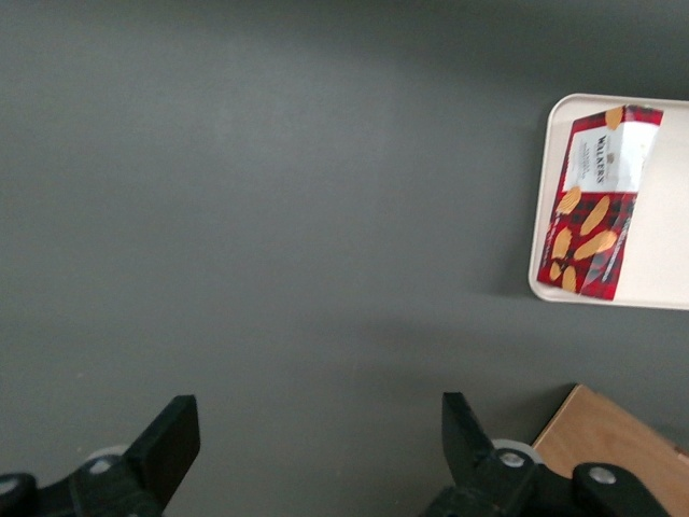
Q1. How far apart are the point at column 339, row 21 and the red cookie box at column 595, row 201 in real space, point to point? Report lengths in cm.
A1. 37.5

Q2. Need the farther of the point at column 309, row 166 and the red cookie box at column 595, row 201 from the camera.
A2. point at column 309, row 166

Q3. Report the depth value at the point at column 547, row 165. Report lengths in cm.
A3. 54.0

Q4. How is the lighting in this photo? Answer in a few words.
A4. Dim, with soft shadows

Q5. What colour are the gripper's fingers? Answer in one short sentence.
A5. The gripper's fingers are black.

Q6. Between the point at column 547, row 165 and the point at column 491, row 279, what's the distance? Report lengths in cm.
A6. 16.4

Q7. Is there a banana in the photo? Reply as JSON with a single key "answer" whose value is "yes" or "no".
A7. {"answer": "no"}

